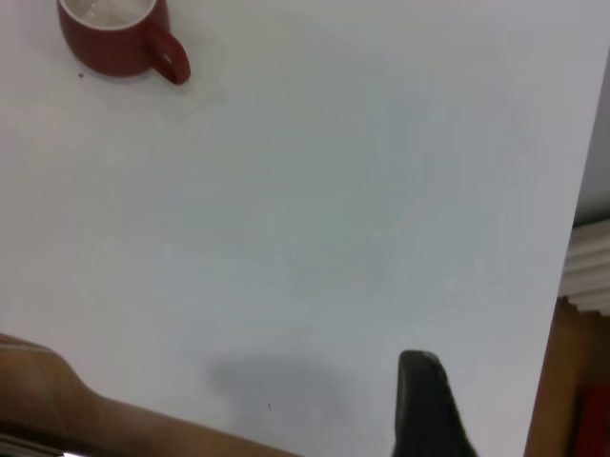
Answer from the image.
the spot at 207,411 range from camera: 52.3 cm
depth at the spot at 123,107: 56.1 cm
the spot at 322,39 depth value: 61.1 cm
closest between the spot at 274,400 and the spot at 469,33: the spot at 274,400
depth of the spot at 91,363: 51.3 cm
